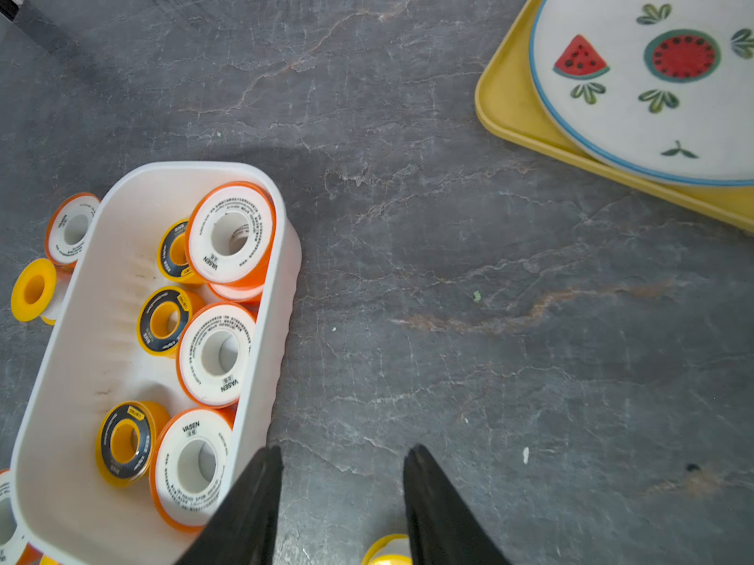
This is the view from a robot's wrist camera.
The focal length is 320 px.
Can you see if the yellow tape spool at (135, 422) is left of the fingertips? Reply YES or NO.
YES
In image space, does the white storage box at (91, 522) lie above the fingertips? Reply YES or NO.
NO
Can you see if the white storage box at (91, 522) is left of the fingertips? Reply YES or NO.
YES
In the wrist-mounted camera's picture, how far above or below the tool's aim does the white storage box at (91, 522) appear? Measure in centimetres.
Down 14.3 cm
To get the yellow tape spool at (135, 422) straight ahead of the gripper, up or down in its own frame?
Down
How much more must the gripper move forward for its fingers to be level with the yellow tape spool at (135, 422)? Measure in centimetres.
About 10.7 cm
